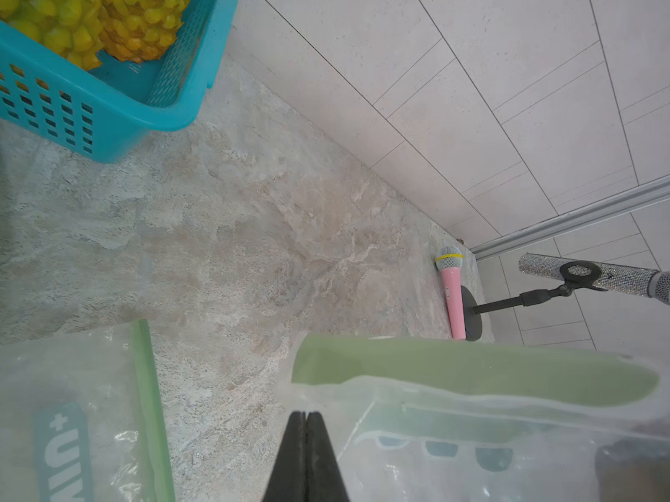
Q1. I need to know which is nearer the camera, pixel (391, 31) or pixel (588, 292).
A1. pixel (391, 31)

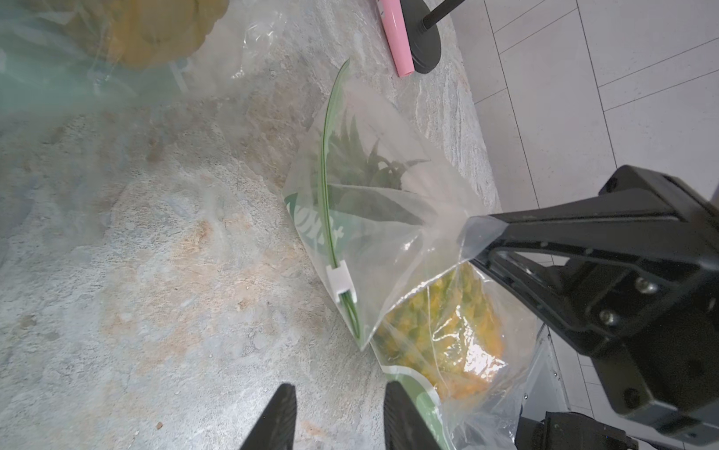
Q2. I need to know which is nearer the camera, pixel (160, 370) or pixel (413, 95).
A2. pixel (160, 370)

